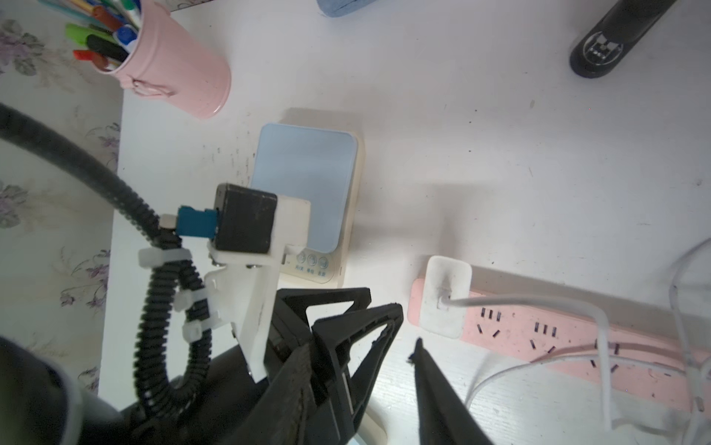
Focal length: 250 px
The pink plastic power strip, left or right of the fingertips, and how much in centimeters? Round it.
14cm right
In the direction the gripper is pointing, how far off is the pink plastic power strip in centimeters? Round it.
9cm
